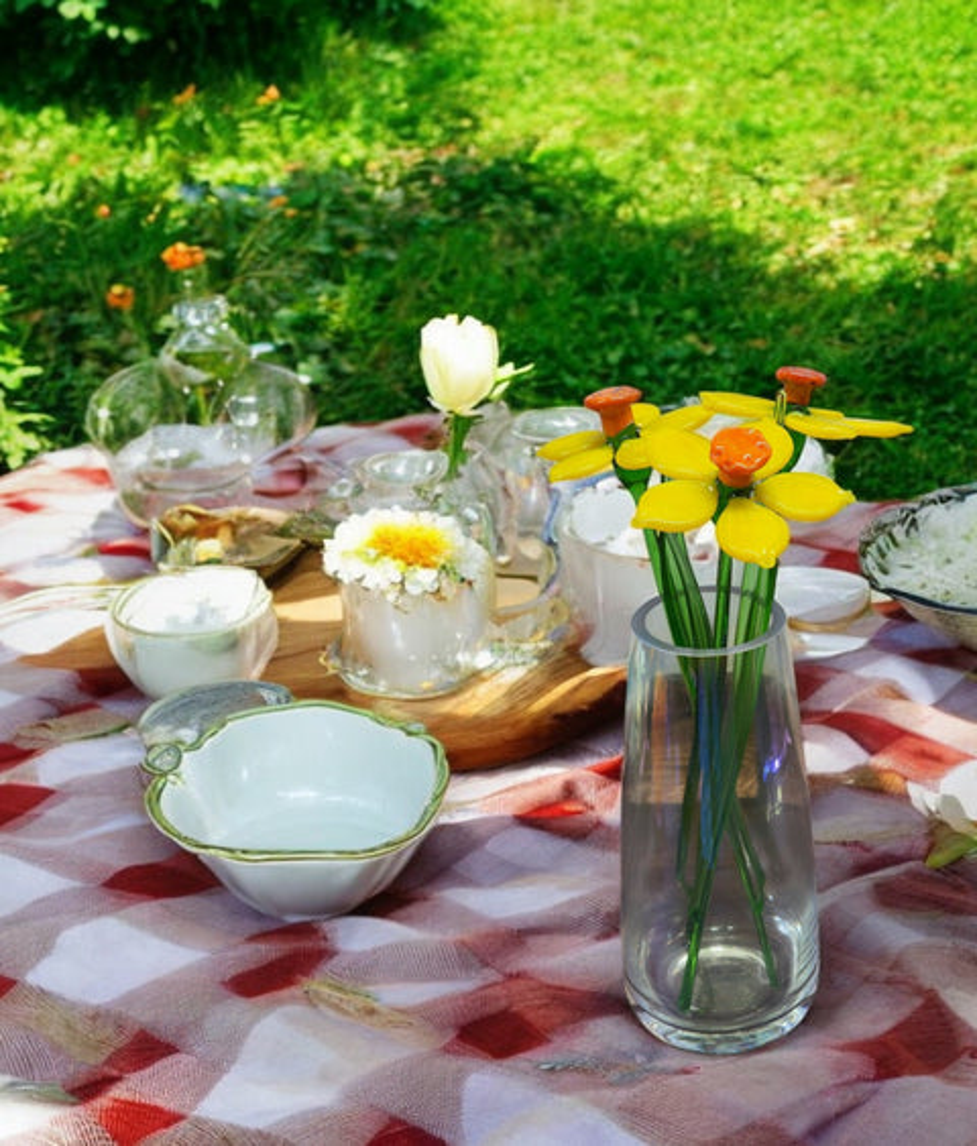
Which is nearest the camera out of the white ceramic bowl at (x=300, y=803) and the yellow flower in garden at (x=733, y=489)?

the yellow flower in garden

Point (x=194, y=351) — depth?

1.68 m

For this image, determine the depth of the glass jar with flower at (x=715, y=709).

1.04 m

